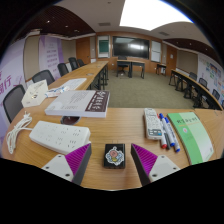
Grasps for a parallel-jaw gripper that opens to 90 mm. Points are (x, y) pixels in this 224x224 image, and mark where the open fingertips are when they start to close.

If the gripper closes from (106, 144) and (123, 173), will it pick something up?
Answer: Yes

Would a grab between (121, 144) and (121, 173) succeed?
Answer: Yes

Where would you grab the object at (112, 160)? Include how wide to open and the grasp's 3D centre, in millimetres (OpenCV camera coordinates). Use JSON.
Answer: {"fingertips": [[100, 157], [129, 157]], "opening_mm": 68, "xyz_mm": [6, 107, 181]}

